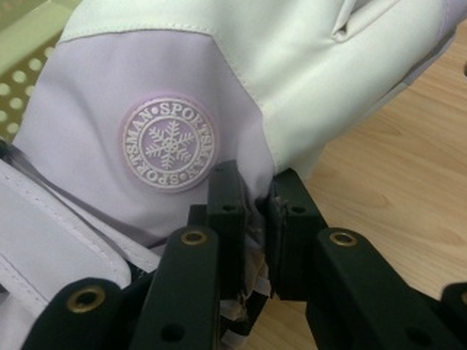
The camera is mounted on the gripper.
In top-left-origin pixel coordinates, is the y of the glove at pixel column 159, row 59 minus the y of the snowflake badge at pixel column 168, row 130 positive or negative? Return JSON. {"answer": "negative"}
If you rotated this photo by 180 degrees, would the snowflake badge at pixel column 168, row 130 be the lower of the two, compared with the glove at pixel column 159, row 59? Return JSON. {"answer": "no"}
